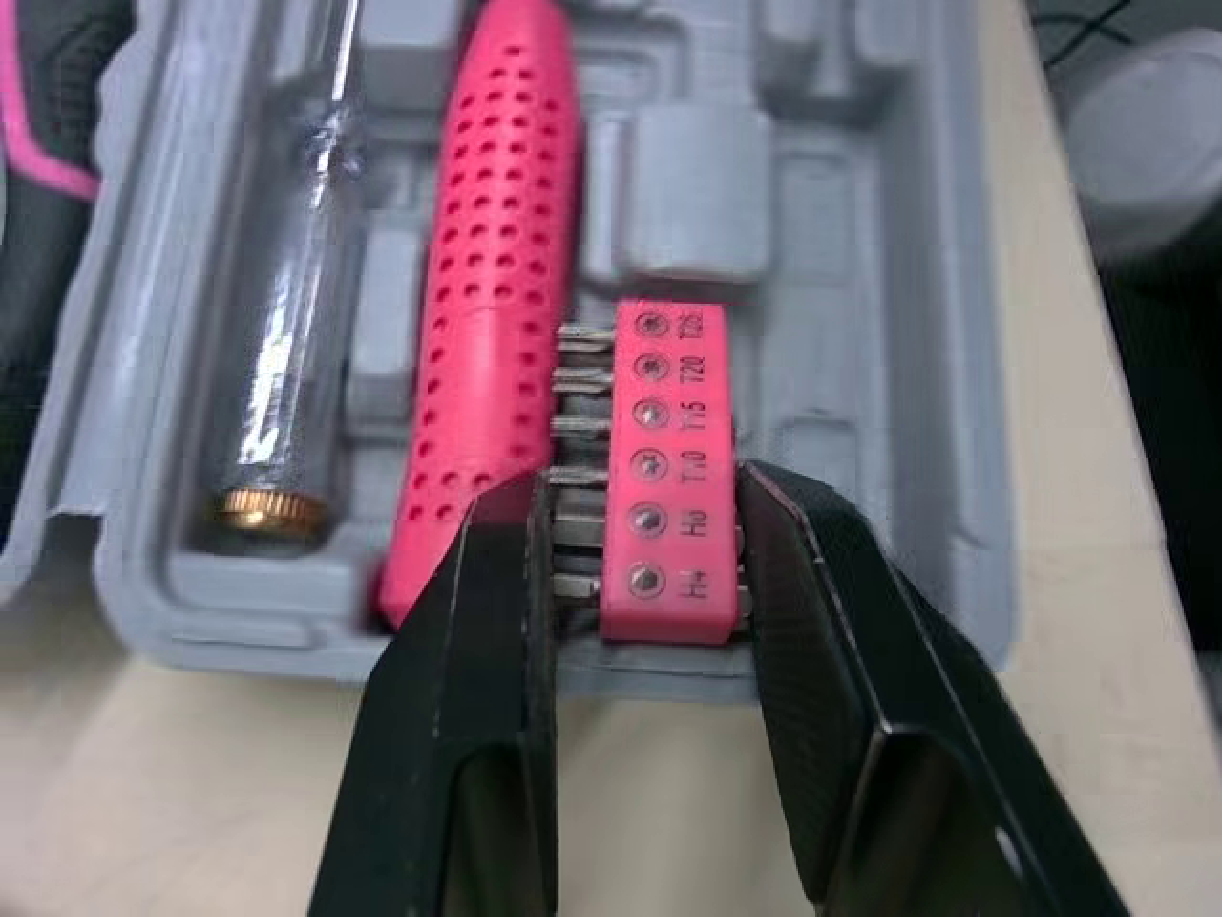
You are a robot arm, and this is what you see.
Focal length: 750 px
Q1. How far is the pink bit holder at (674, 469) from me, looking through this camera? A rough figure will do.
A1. about 0.10 m

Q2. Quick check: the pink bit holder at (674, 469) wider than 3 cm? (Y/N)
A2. N

